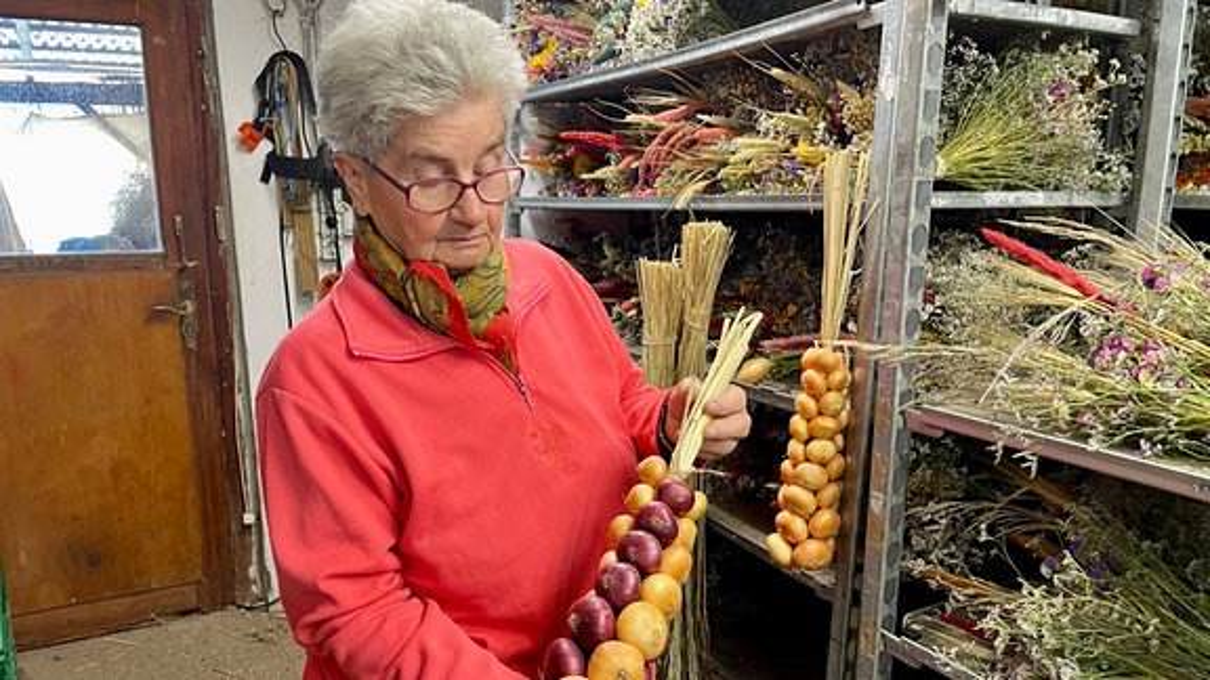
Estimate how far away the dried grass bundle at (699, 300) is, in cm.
178.5
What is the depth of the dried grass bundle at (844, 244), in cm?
149.9
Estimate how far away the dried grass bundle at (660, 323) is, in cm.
187.6
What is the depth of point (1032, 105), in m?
1.492
